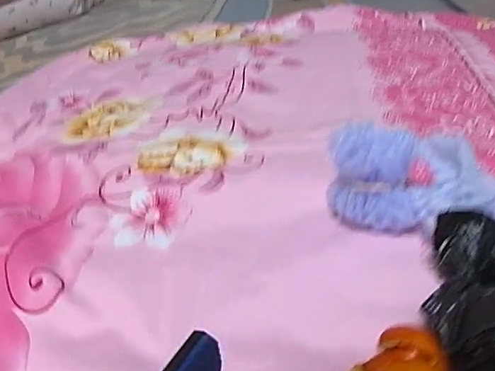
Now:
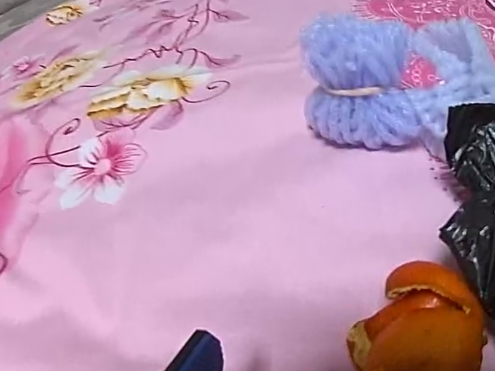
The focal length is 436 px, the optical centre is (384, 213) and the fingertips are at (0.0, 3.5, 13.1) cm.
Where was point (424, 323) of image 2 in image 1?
[403, 368]
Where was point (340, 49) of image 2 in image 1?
[360, 155]
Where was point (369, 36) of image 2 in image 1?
[383, 145]
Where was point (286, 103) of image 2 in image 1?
[311, 184]
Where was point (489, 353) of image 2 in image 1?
out of view
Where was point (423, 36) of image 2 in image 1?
[426, 145]
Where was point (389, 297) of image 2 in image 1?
[381, 348]
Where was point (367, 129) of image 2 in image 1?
[375, 216]
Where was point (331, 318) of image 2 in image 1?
[336, 360]
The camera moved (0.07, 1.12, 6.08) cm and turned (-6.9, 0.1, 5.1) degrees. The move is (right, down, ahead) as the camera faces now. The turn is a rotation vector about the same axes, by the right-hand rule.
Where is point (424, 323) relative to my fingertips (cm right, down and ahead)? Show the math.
In image 1: (403, 368)
Lens distortion: too large to triangulate
Depth by eye: about 12.6 cm
Right of the camera = (x - centre x) * depth / focal length = (424 - 384) * 12.6 / 436 = 1.2 cm
Down from the camera = (y - centre y) * depth / focal length = (323 - 213) * 12.6 / 436 = 3.2 cm
Offset = (right, down, depth) - fingertips = (1.2, 3.2, 12.6) - (0.0, 3.5, 13.1) = (1.2, -0.3, -0.5) cm
If I closed now, would that point be between the fingertips? yes
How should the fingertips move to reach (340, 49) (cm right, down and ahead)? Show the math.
In image 1: (360, 155)
Lens distortion: too large to triangulate
Depth by eye: about 19.3 cm
Right of the camera: about -2.1 cm
Down from the camera: about -7.6 cm
Offset = (right, down, depth) - fingertips = (-2.1, -7.6, 19.3) - (0.0, 3.5, 13.1) = (-2.1, -11.1, 6.2) cm
If I closed now, would that point be between the fingertips? no
